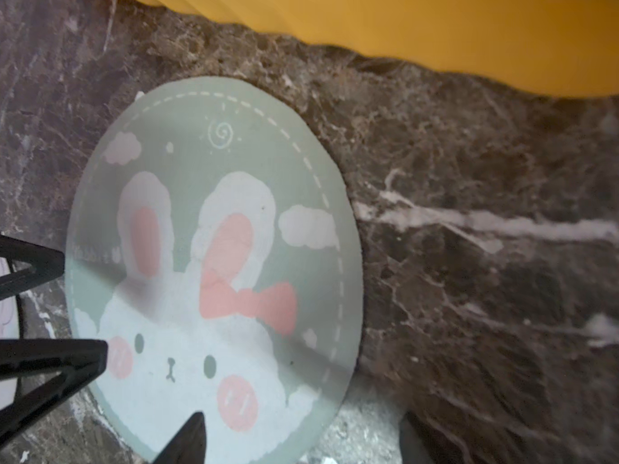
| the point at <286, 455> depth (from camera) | 12.5 centimetres |
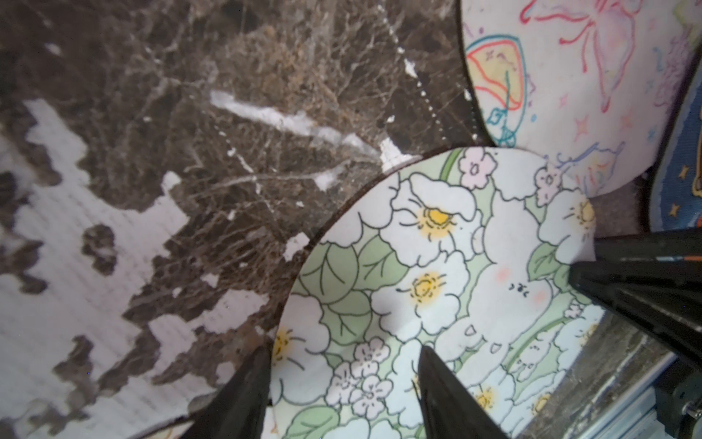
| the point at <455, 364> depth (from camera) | 12.4 centimetres |
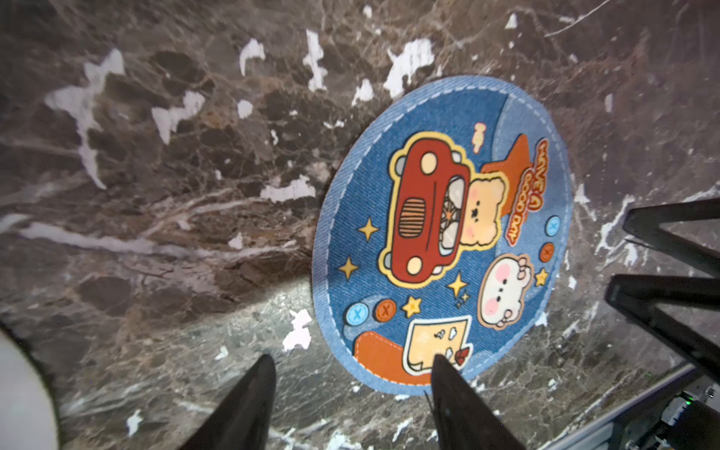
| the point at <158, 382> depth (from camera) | 11.4 centimetres |
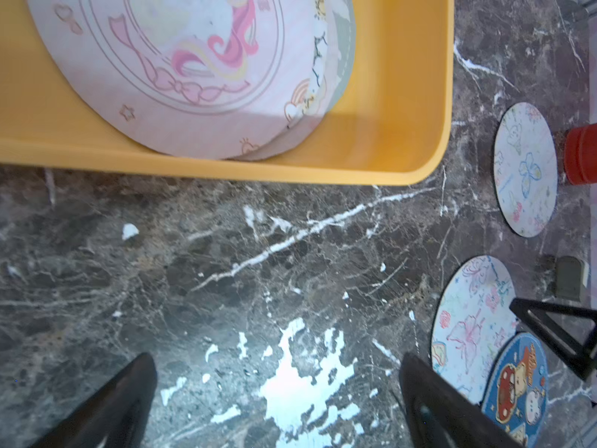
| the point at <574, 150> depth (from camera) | 44.6 centimetres |
